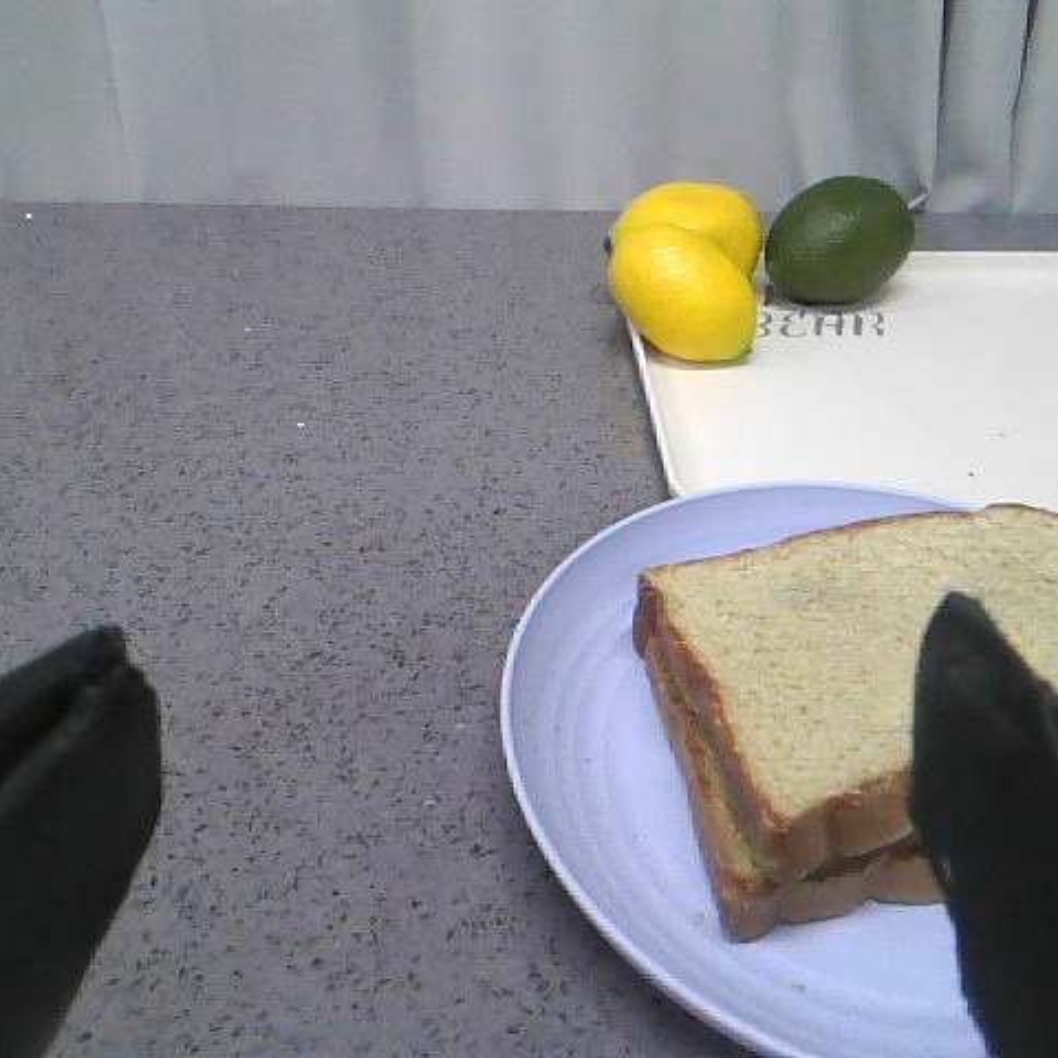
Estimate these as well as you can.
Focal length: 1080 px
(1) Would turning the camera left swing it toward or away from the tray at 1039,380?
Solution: away from
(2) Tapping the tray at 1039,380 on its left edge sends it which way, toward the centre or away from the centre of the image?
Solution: away from the centre
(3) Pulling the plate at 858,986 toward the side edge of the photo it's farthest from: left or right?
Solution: left
